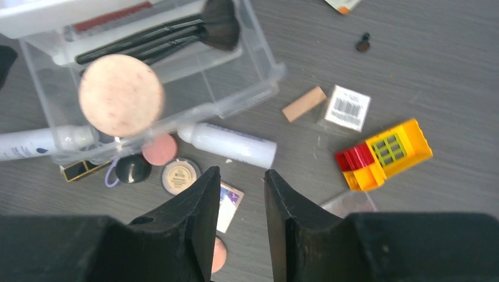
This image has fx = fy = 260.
Operator: Answer right or left: which side of the gripper is the barcode tag at <349, 102> on in the image?
Robot: right
Operator: To back off from the red-and-yellow block at <390, 152>, should the gripper slide right or left?
Robot: left
Operator: Using the red-and-yellow block at <390, 152> as the anchor, which vertical direction in the image is the barcode tag at <349, 102>? Answer up or down.
Robot: up
Operator: After the gripper moves 13 inches in its pointing direction, are the fingertips short of the point level with the barcode tag at <349, 102>? Return a boolean.
Robot: false
